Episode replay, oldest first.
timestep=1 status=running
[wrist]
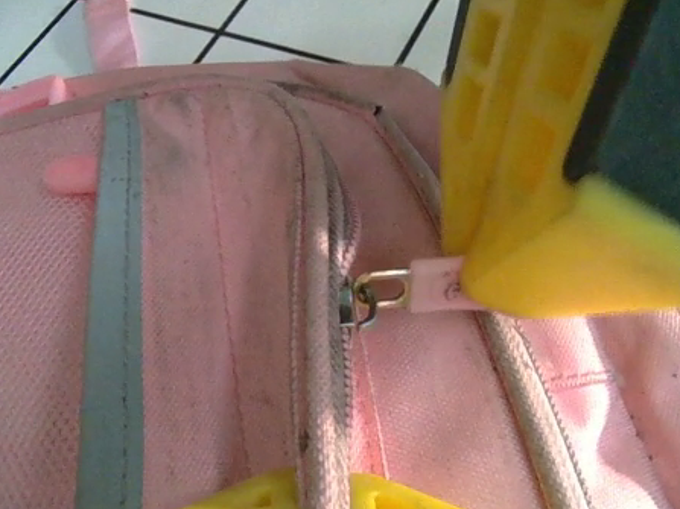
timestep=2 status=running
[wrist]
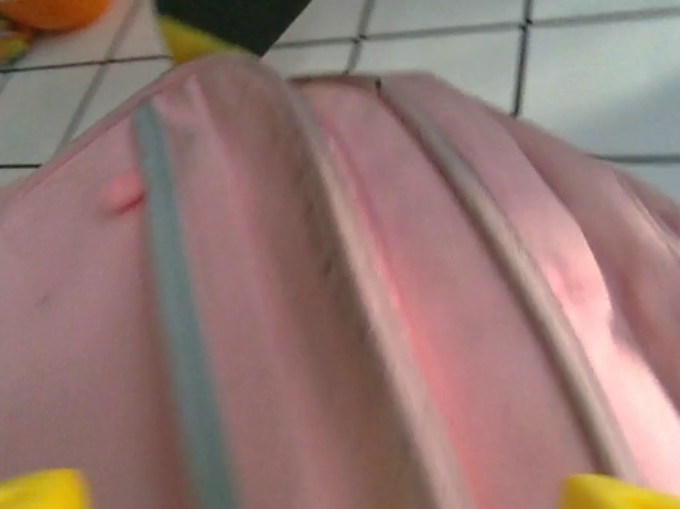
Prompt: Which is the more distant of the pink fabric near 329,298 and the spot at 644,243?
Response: the spot at 644,243

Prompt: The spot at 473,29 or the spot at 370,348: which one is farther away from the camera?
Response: the spot at 473,29

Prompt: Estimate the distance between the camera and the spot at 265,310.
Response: approximately 0.145 m

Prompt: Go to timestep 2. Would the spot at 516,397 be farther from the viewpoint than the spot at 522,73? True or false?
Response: false

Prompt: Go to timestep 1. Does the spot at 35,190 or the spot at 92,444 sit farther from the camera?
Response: the spot at 35,190

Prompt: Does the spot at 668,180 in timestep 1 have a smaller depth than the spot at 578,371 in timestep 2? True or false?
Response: true

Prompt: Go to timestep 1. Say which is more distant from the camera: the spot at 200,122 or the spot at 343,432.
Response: the spot at 200,122

